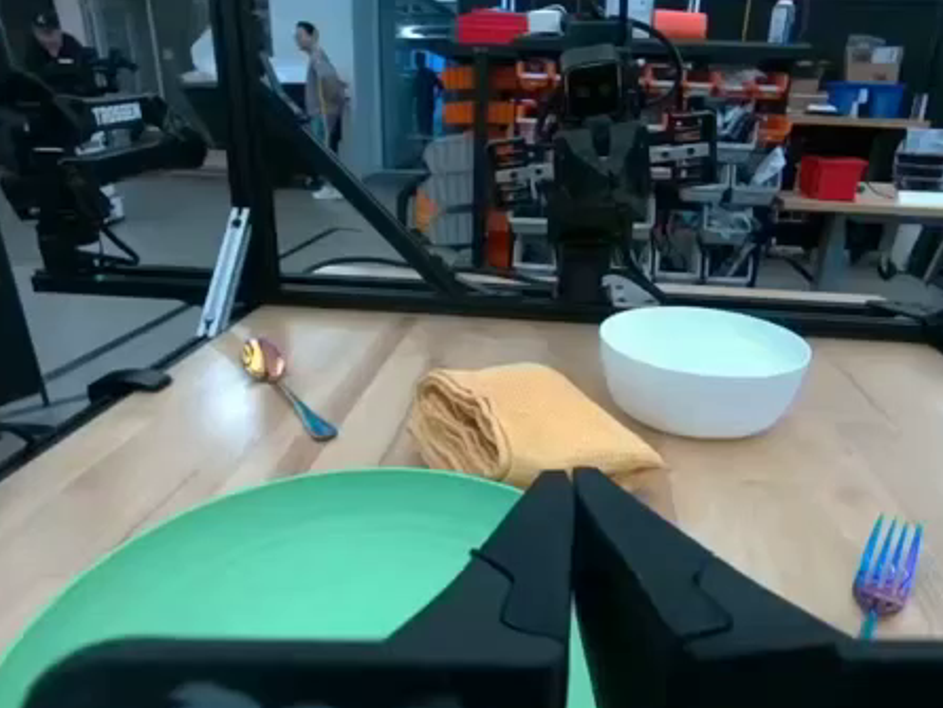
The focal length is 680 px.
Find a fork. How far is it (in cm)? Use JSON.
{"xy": [884, 575], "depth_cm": 34.6}
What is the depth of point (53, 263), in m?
0.768
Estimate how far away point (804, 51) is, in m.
2.023
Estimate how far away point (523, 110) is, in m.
2.379
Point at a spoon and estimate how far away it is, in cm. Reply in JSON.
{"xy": [265, 362], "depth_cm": 57.6}
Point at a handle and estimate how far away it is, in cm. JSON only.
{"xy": [320, 430], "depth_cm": 49.2}
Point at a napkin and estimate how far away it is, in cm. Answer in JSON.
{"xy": [504, 425], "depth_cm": 38.5}
